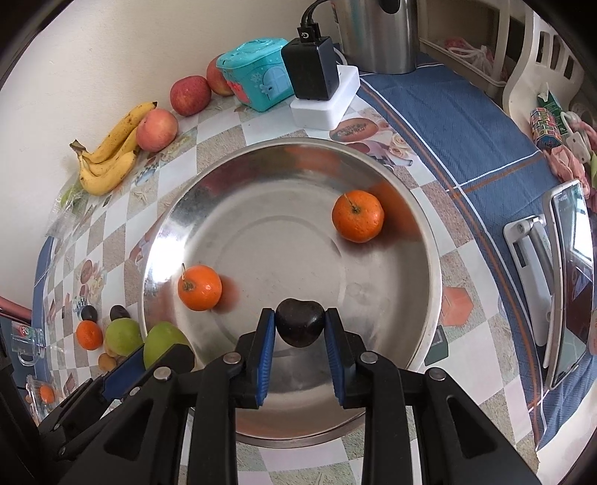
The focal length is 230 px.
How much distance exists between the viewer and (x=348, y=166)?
0.542 feet

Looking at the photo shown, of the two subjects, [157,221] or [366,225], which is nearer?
[366,225]

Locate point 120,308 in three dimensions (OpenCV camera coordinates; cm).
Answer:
(-19.8, 5.8, 19.6)

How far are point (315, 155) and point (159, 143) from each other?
0.259 m

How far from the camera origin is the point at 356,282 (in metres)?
0.160

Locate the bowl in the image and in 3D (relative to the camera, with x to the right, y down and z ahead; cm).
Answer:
(422, 228), at (7.8, -1.8, 12.7)

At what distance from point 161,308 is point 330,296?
14.6 cm

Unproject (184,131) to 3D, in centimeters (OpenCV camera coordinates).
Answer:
(-17.9, -19.8, 29.2)

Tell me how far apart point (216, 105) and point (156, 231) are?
0.825 feet

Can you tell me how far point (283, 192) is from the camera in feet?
0.650

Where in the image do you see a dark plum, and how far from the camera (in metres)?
(299,322), 0.112 metres

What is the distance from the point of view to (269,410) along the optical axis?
0.443 feet

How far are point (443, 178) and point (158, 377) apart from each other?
0.780 ft

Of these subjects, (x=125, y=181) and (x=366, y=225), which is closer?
(x=366, y=225)

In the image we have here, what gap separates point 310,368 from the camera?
0.147m

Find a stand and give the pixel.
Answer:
[533,292]

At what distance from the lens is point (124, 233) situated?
0.247 meters

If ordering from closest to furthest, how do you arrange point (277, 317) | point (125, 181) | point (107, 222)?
1. point (277, 317)
2. point (107, 222)
3. point (125, 181)

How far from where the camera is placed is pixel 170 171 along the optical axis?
25.8 cm

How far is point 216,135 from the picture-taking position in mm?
258
